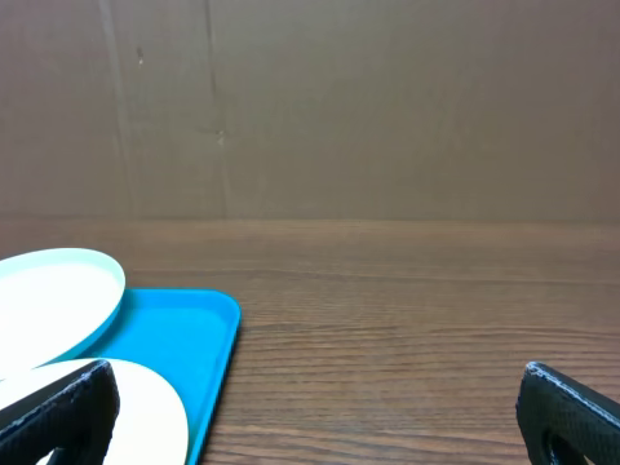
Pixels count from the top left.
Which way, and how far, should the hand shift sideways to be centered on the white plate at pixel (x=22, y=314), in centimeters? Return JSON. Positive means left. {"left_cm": 28.8}
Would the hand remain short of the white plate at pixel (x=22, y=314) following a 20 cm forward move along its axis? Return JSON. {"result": true}
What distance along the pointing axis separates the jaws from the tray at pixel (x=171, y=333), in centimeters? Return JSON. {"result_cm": 24.3}
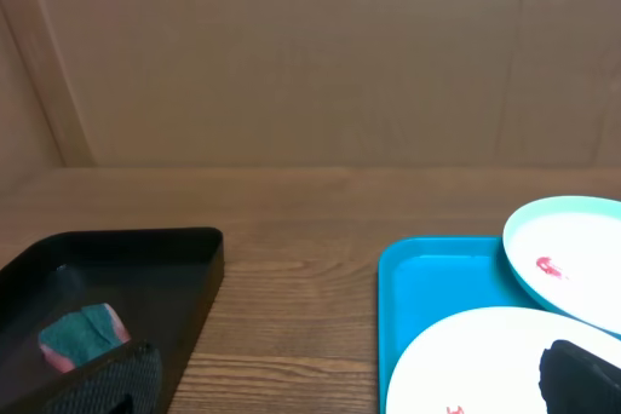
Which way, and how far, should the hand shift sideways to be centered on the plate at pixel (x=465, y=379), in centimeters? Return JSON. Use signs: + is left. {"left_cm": -8.0}
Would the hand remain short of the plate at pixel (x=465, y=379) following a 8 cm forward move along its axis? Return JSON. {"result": true}
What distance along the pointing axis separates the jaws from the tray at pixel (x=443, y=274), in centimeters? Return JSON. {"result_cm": 24.6}
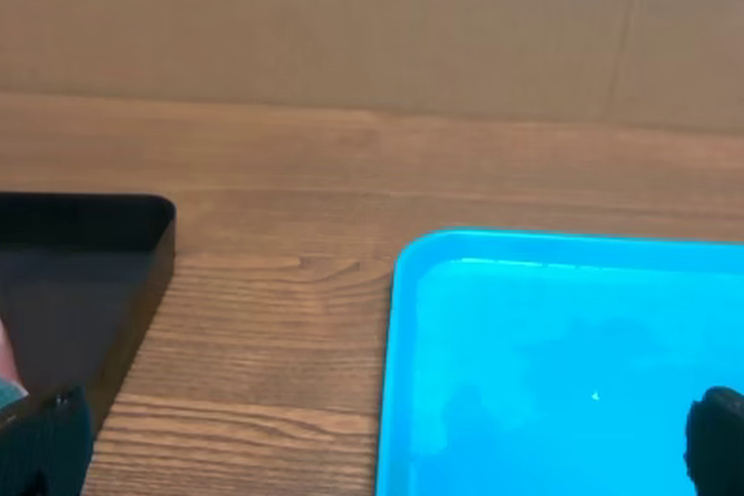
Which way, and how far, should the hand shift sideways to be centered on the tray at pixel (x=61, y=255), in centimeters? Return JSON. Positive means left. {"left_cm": 20.9}
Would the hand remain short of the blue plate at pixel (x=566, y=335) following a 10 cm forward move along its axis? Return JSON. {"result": true}
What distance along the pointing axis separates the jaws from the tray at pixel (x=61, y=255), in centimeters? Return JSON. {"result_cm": 26.0}
